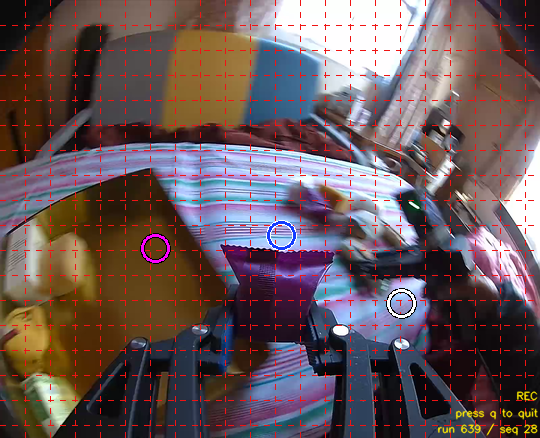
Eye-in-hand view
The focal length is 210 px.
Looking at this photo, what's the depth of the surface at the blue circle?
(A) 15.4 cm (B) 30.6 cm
(B) 30.6 cm

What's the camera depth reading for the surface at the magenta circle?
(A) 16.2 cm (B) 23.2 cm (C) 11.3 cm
(B) 23.2 cm

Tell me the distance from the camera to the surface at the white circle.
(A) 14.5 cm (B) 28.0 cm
(B) 28.0 cm

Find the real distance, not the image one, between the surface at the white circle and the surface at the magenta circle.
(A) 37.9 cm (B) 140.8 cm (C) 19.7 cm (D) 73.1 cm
(A) 37.9 cm

